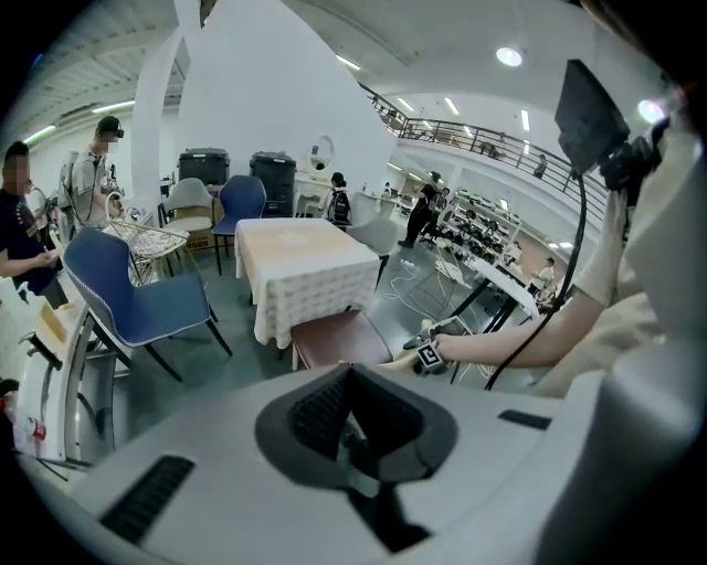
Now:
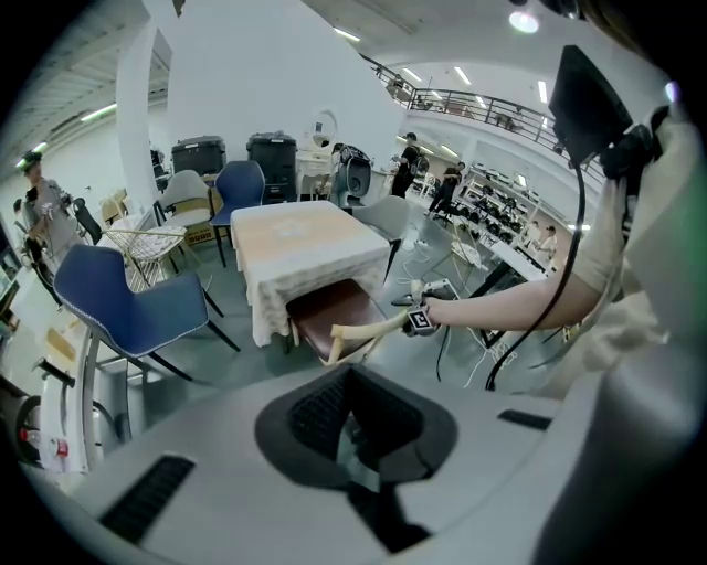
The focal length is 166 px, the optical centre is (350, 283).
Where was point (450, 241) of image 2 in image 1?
[434, 260]
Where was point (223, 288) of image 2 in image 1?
[217, 295]
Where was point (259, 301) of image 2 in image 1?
[264, 299]
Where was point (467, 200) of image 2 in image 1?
[452, 223]
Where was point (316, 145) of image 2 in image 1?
[313, 167]
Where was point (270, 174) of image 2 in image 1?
[269, 192]
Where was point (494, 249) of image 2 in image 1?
[477, 269]
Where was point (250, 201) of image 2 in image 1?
[249, 214]
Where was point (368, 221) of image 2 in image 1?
[359, 238]
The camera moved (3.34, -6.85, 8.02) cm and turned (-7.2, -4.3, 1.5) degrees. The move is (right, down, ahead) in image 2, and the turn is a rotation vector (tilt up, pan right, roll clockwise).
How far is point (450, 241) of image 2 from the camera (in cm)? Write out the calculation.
In image 1: (434, 260)
Lens distortion: too large to triangulate
Depth ~ 299.9 cm
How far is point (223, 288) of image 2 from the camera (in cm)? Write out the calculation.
In image 1: (217, 295)
Lens distortion: too large to triangulate
Depth ~ 113.1 cm
